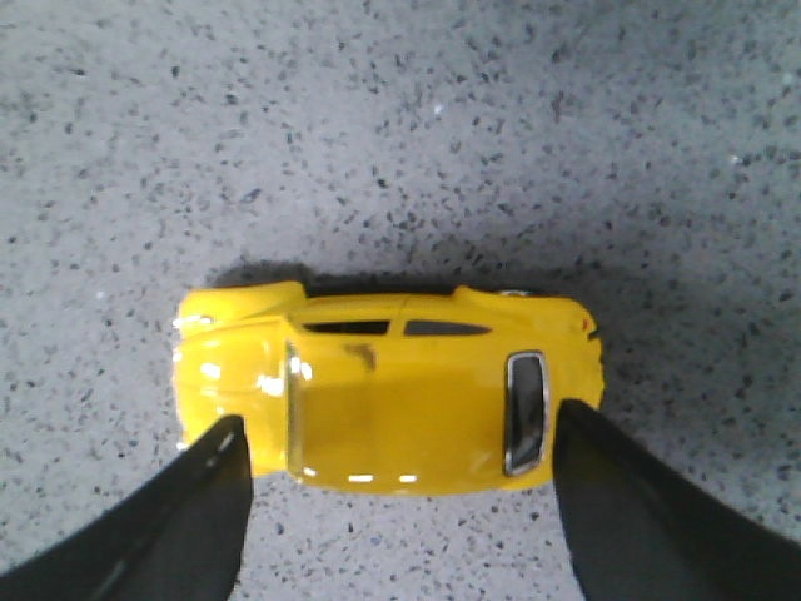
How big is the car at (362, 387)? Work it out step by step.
True size ≈ 10.0 cm
Edges: (173, 384), (603, 393)
Size in the image = √((603 - 173)² + (393 - 384)²) = 430 px
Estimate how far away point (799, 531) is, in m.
0.16
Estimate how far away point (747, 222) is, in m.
0.15
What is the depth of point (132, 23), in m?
0.16
